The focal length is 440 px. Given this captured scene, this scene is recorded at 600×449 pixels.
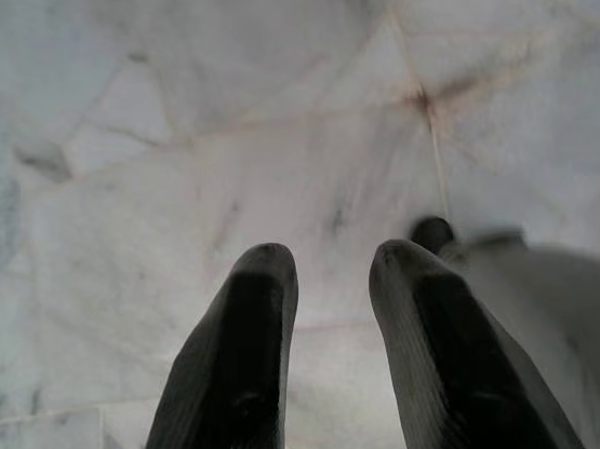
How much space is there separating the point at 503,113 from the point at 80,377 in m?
0.822

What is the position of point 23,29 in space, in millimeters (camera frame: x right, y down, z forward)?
(-534, -377, 863)

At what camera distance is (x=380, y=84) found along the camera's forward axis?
0.692 m

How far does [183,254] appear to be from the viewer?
2.441ft

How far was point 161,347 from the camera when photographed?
75.3 centimetres

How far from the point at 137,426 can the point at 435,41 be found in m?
0.797

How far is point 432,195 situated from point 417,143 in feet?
0.277

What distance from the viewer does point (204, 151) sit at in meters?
0.736

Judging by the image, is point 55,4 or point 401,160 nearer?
point 401,160

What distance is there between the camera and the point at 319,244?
70.4 centimetres

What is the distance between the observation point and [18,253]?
809mm

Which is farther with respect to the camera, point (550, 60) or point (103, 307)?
point (103, 307)

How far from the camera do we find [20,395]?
79.9cm

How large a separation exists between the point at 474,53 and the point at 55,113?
0.732m

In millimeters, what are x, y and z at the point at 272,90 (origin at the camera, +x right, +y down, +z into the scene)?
(-43, -216, 717)

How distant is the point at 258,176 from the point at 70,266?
1.229ft

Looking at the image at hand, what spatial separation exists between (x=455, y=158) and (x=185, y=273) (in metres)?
0.469

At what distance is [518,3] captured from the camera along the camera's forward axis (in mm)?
666

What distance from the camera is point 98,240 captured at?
773mm

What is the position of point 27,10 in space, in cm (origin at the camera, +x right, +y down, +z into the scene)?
(-52.6, -41.5, 86.3)

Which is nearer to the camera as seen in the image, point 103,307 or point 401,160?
point 401,160
